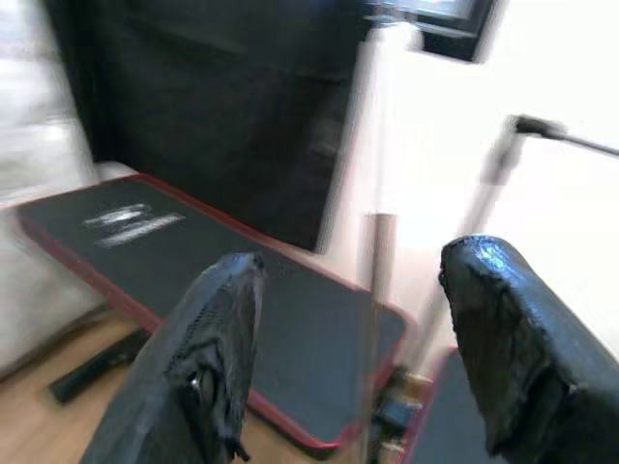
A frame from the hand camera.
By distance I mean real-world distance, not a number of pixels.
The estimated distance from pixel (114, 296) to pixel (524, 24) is 74.9 cm.
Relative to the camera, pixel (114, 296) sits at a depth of 54.9 cm.
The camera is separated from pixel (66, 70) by 87.4 cm.
